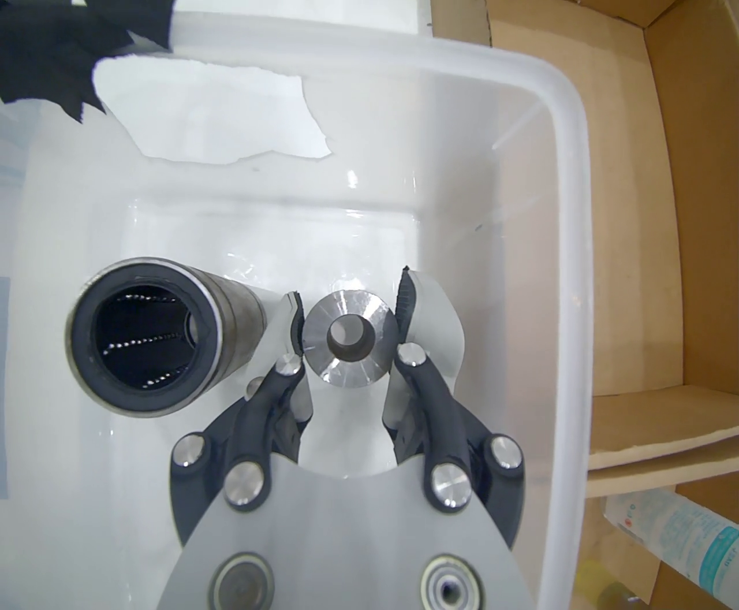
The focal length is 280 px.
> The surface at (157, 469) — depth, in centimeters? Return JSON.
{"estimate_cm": 14.6}
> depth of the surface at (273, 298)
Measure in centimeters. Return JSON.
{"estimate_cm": 15.9}
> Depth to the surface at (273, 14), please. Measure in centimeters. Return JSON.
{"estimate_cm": 16.9}
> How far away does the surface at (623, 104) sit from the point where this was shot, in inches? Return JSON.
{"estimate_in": 7.6}
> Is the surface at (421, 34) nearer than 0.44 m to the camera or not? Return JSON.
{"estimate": true}
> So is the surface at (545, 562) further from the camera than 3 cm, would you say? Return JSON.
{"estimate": true}
